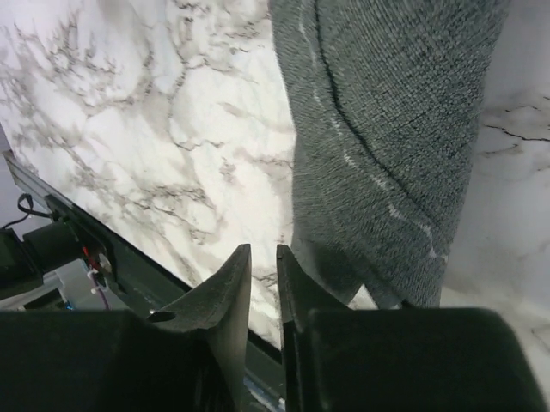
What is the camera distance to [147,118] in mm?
258

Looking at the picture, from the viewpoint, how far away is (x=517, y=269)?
12.8 centimetres

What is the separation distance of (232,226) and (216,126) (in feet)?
0.23

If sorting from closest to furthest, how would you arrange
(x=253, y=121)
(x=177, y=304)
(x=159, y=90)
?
(x=177, y=304) < (x=253, y=121) < (x=159, y=90)

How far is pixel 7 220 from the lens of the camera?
26.75 inches

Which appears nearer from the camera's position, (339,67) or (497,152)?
(339,67)

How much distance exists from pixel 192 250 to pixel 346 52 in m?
0.24

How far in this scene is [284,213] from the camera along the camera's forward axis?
0.20 metres

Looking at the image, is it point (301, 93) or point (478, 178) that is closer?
point (301, 93)

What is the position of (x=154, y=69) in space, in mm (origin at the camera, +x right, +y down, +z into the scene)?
(-83, -94, 227)

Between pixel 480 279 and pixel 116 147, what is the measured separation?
0.30 meters

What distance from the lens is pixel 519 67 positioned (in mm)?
105

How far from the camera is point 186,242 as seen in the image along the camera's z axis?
0.30 metres

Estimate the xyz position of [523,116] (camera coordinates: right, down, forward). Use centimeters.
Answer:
(8.0, -3.0, 10.9)

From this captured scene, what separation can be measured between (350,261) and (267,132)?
3.61 inches

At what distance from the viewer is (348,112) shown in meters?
0.10

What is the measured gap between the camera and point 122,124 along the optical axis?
0.29 m

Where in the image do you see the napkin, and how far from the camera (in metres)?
[394,129], 0.094 metres
